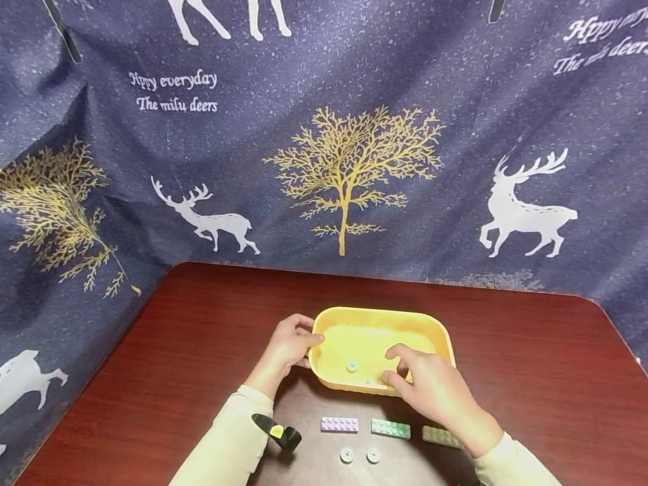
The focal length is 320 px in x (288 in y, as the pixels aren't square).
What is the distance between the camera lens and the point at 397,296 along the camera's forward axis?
74.4 cm

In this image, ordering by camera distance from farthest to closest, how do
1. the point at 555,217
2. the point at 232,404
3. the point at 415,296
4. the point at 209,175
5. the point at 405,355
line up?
the point at 415,296, the point at 555,217, the point at 209,175, the point at 405,355, the point at 232,404

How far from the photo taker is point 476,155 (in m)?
0.501

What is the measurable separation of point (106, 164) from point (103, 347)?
1.264ft

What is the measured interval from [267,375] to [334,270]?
0.358 meters

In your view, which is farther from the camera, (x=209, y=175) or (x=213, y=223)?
(x=213, y=223)

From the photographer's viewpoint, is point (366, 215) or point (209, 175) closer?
point (209, 175)

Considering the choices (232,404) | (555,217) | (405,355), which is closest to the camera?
(232,404)

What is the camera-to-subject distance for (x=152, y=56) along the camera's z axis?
0.426 m

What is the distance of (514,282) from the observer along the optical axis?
0.721 meters

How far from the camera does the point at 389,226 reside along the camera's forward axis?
2.047 ft

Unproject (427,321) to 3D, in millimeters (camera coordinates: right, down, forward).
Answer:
(188, 160, 586)

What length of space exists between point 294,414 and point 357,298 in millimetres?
309

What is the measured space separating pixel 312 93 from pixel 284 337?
1.335 feet

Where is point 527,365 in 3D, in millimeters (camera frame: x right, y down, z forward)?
(366, 248, 592)

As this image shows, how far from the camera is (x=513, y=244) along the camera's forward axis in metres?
0.644

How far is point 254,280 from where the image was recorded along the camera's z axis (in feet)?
2.617

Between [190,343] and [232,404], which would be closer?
[232,404]

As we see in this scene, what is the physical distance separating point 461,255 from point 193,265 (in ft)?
2.159

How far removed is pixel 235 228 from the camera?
67.8cm

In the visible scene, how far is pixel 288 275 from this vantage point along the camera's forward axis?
82.0cm

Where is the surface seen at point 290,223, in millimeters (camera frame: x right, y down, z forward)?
(-70, -44, 656)

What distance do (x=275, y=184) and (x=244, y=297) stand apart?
13.13 inches
